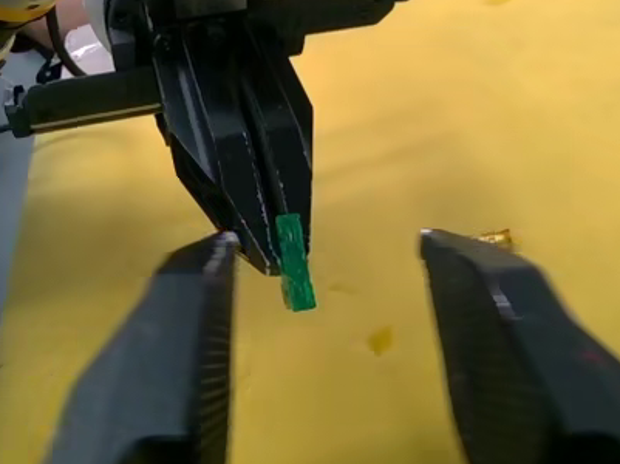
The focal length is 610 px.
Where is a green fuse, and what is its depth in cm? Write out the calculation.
Location: (294, 262)
Edge pixels: (284, 213), (302, 310)
Apparent size = √((302 - 284)² + (310 - 213)²) = 99 px
Physical size ≈ 1.9 cm
Depth = focal length · physical size / apparent size = 610 · 1.9 / 99 = 11.7 cm
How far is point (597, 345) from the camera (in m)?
0.065
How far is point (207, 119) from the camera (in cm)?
13.4
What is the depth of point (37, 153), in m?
0.409
